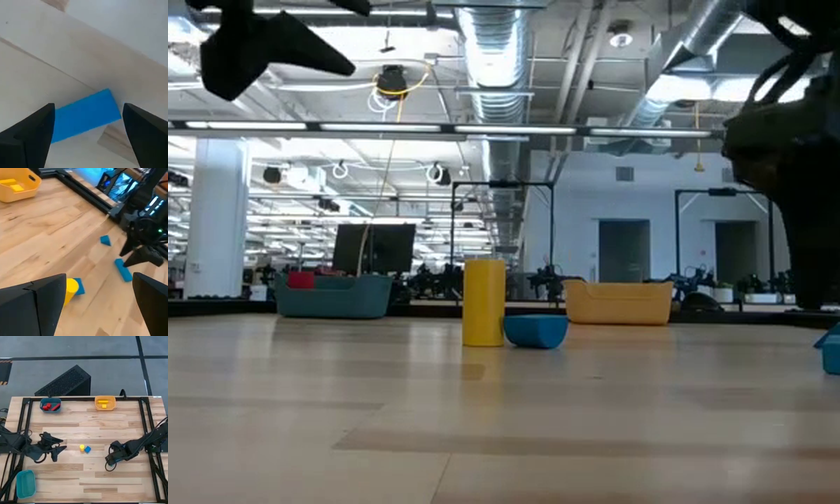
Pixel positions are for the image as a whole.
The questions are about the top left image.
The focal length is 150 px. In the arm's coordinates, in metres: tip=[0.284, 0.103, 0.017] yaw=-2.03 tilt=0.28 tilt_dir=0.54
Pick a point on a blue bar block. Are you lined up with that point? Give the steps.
Blue bar block: pixel (83, 115)
Spot straight below the gripper: (93, 102)
Gap right in the image ~ -0.009 m
Gap up in the image ~ -0.012 m
Image right, in the arm's axes = (cos(yaw), sin(yaw)) = (cos(-2.03), sin(-2.03)) = (-0.443, -0.896)
Image up, in the arm's axes = (-sin(yaw), cos(yaw)) = (0.896, -0.443)
Move = gap right * image right + gap up * image up = -0.009 * (-0.443, -0.896) + (-0.012) * (0.896, -0.443) = (-0.007, 0.013) m
Goal = tip + move = (0.284, 0.103) + (-0.007, 0.013) = (0.277, 0.116) m
Length of the move = sqrt((-0.007)**2 + 0.013**2) = 0.015 m
Lined up (within 0.02 m)? 0.015 < 0.02, so yes
